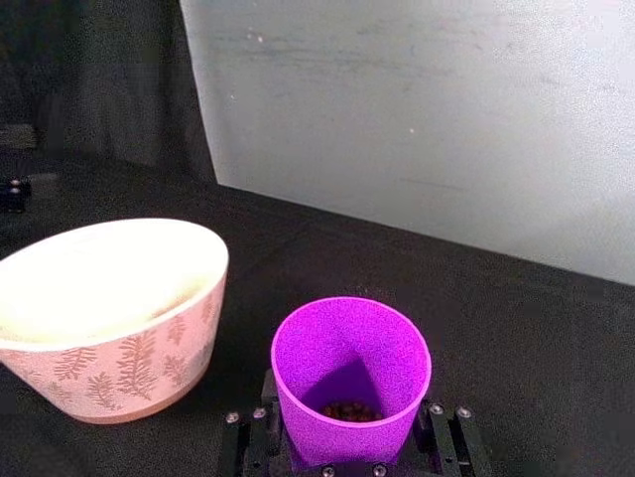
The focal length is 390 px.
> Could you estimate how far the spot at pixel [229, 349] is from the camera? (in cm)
27.9cm.
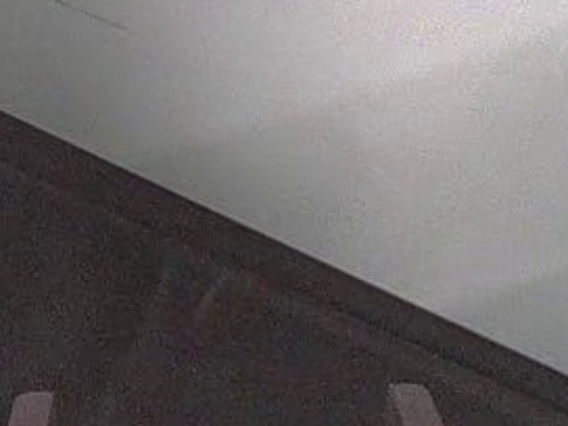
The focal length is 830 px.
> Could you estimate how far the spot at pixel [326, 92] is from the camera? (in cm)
71.5cm.
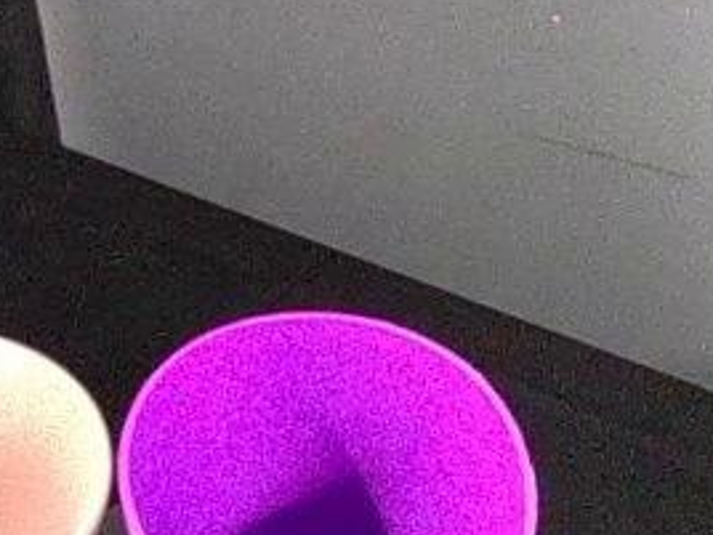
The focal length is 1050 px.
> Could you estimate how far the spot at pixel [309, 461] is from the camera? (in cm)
16.5cm.
